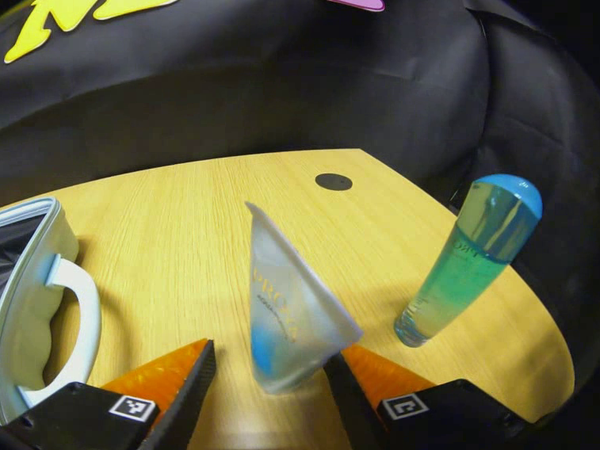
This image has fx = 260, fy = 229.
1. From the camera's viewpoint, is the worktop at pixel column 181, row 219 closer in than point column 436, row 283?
No
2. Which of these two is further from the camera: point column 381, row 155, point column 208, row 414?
Point column 381, row 155
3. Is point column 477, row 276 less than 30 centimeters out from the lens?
Yes
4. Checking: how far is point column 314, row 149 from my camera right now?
46 centimeters
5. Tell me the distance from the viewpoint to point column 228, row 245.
23 centimeters
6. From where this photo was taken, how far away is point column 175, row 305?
17 centimeters
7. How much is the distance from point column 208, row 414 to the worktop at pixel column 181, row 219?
22 centimeters
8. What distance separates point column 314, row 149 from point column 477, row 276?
41 centimeters
